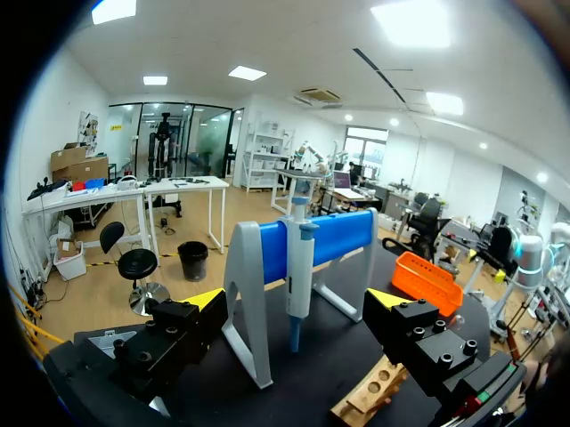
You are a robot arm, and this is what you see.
**What's the spatial distance between the point at [376, 178] and the point at [411, 336] in meters? Roughly is fine. Tell me briefly.**
That's roughly 6.0 m.

**Tell me how far into the scene the point at [343, 117] sits, measured from the camera. Answer in meters. Roughly is fine. Tell me briefly.**
Close to 4.9 m.

**Need depth of the point at [455, 200] from the camera. Answer in meters. Roughly is fine. Tell me briefly.**
Close to 3.5 m.

**So how far is the point at [280, 245] from the point at [455, 200] in meters? Roughly is fine. Tell me briefly.**
Straight line: 5.3 m.

**Guess how far the point at [362, 363] is from the lens. Answer in meters. Roughly is fine. Tell me briefly.**
Maybe 0.3 m.

**The point at [376, 178] nearer to the lens than the point at [280, 245]?**
nope

**Which object lies further away from the lens, the point at [411, 336] or the point at [213, 145]? Tell me briefly.**
The point at [213, 145] is more distant.

**Can you measure the point at [213, 145] to the point at [362, 363] in meters? Roughly is fine. Tell me briefly.**
That's roughly 6.0 m.

